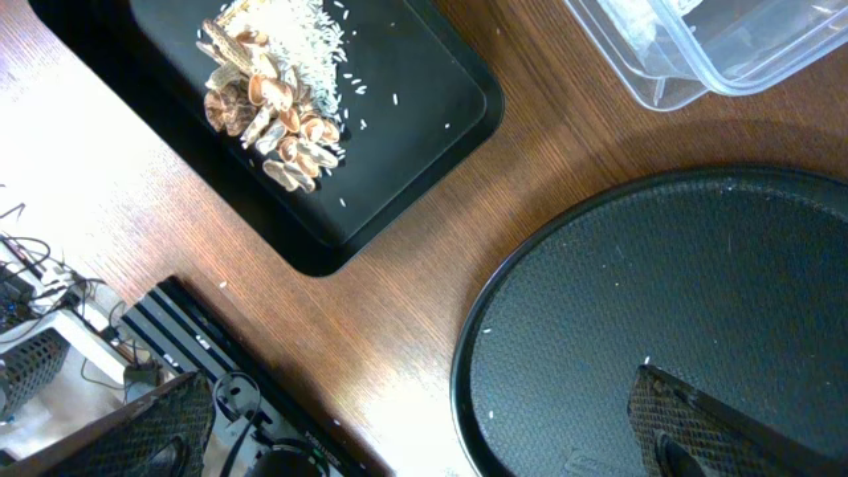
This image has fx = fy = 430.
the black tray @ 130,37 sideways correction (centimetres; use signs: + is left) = 21.3
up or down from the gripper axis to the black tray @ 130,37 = up
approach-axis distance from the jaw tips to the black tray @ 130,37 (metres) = 0.270
